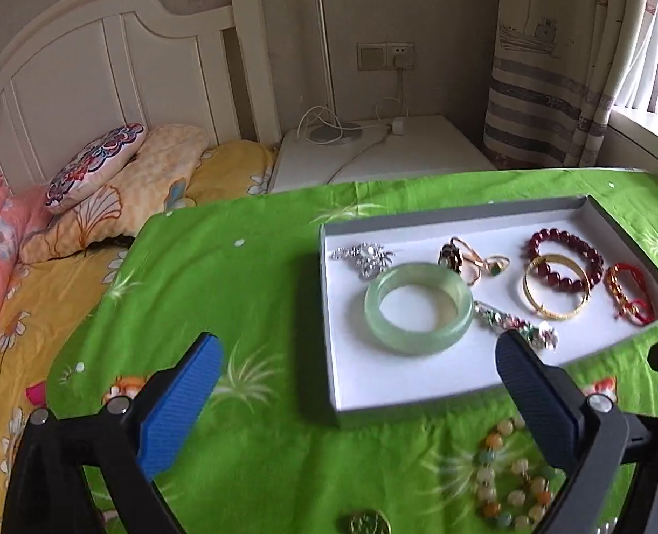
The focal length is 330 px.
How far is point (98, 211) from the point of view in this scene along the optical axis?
639mm

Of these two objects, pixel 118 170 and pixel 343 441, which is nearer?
pixel 343 441

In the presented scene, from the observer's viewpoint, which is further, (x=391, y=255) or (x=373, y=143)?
(x=373, y=143)

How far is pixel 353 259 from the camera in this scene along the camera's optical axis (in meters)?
0.29

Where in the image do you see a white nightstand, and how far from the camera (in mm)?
[404,149], 767 mm

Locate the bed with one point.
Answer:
(11, 335)

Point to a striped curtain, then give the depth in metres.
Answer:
(555, 50), 0.499 metres

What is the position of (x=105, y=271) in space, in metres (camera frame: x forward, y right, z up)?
(0.601, -0.484, -0.019)

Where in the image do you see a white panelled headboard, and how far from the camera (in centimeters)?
(108, 66), 74.2 centimeters

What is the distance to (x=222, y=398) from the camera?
0.680ft

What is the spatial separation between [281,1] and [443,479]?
1051mm

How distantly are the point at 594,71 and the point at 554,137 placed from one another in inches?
9.93

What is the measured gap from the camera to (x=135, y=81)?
0.79m

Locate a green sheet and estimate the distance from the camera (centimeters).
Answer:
[231, 297], 27.5 centimeters

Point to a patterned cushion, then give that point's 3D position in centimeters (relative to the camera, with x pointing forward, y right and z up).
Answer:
[94,168], at (64.6, -58.9, 22.6)

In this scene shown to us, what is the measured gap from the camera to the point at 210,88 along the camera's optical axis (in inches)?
33.20

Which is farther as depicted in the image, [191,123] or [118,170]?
[191,123]

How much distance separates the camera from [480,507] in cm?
13.2

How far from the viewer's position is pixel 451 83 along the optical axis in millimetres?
878

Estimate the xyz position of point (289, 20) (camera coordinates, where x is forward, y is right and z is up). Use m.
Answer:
(0.753, -0.132, 0.696)

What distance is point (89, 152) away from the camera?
714mm

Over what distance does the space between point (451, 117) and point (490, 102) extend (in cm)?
26.4

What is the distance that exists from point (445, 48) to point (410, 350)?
0.98m
